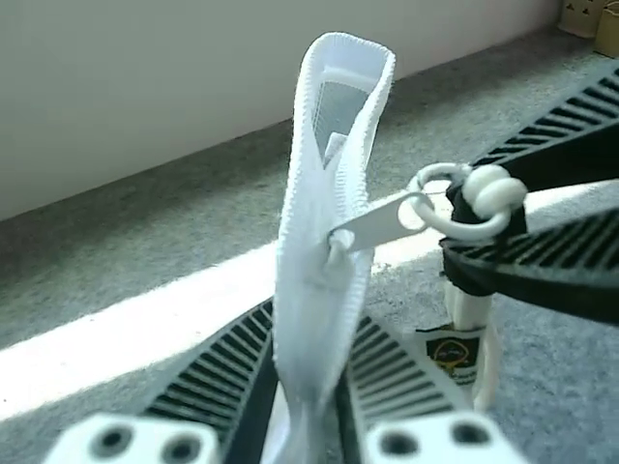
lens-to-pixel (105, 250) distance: 413 millimeters
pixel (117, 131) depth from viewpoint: 472 millimeters
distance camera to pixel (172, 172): 492 millimeters
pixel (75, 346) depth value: 336 millimeters
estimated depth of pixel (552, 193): 366 millimeters
